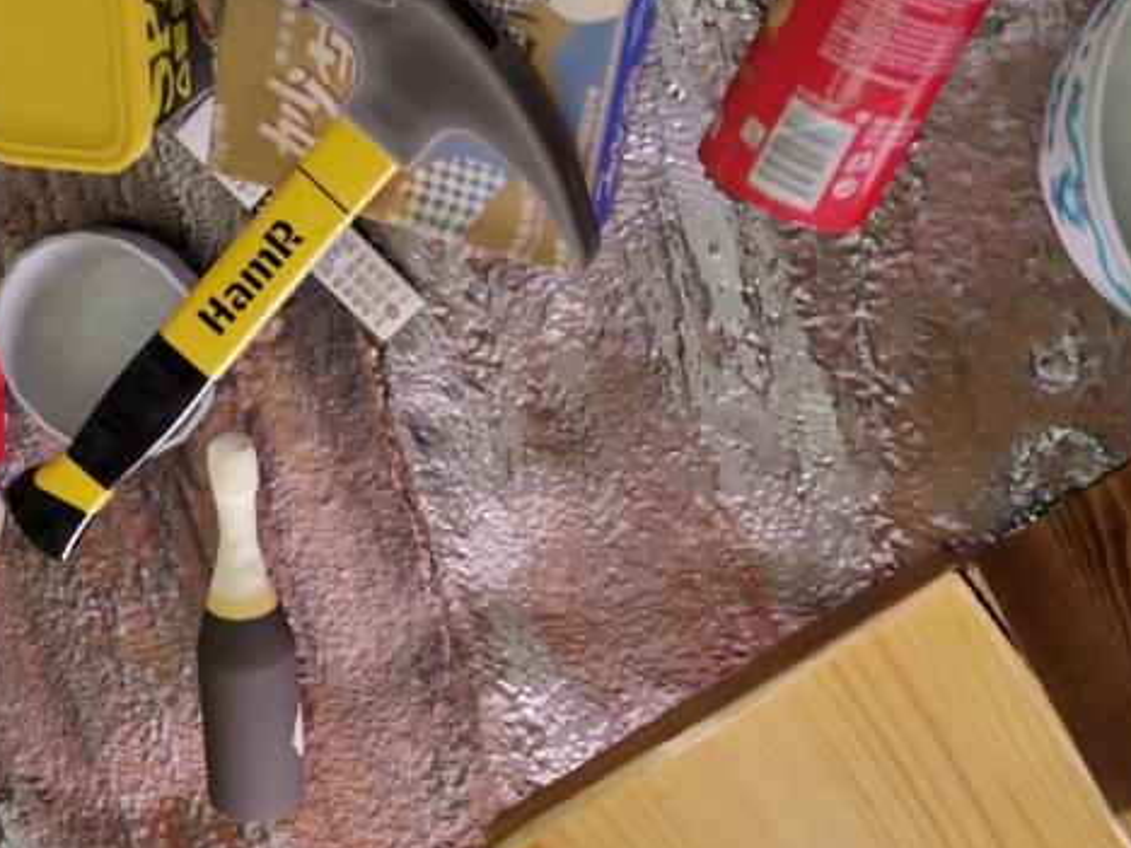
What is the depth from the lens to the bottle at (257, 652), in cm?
99.6
